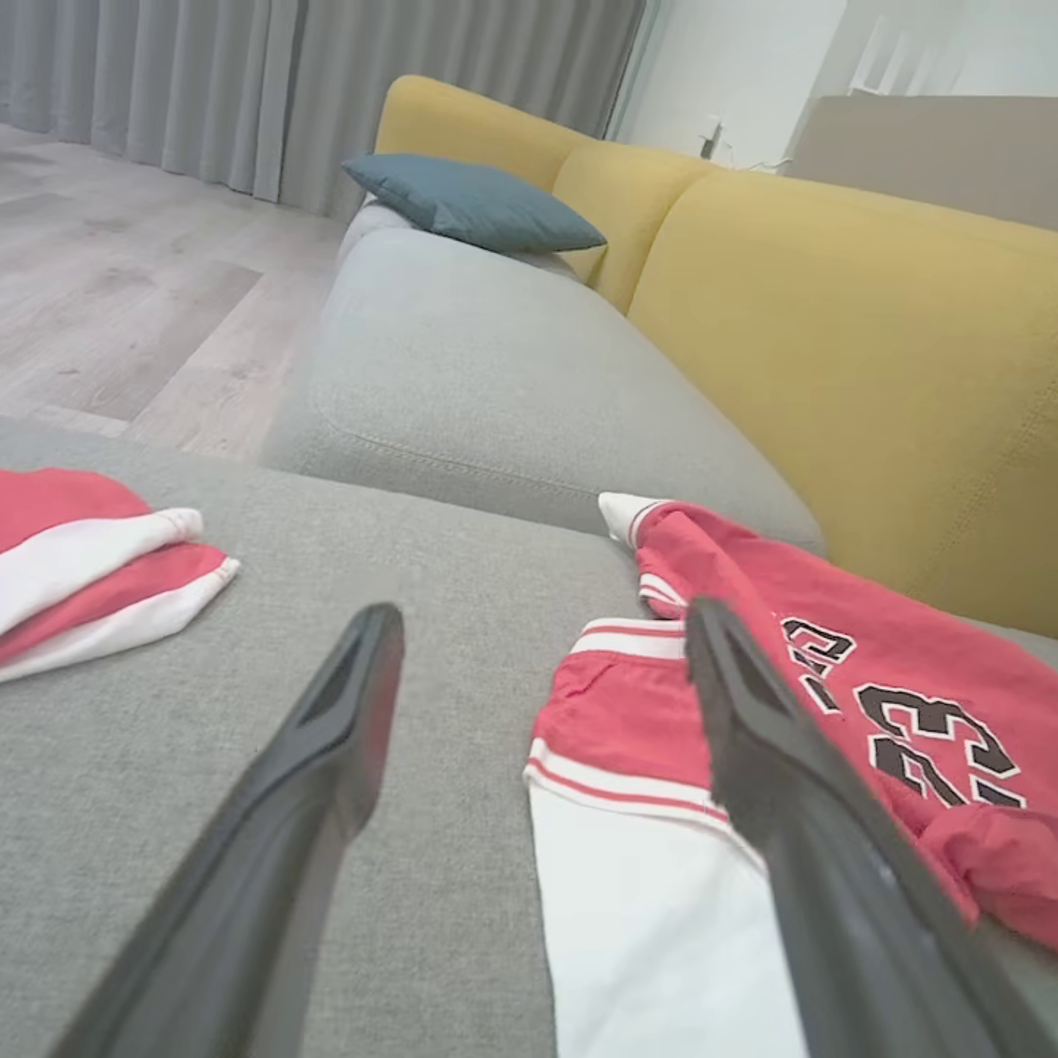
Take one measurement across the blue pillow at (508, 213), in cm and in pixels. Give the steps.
Real size ≈ 66.1 cm
Edges: (344, 164), (604, 243)
Size in pixels = √((604 − 344)² + (243 − 164)²) = 272 px
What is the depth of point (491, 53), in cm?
317.9
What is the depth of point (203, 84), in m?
3.05
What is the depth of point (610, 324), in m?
1.24
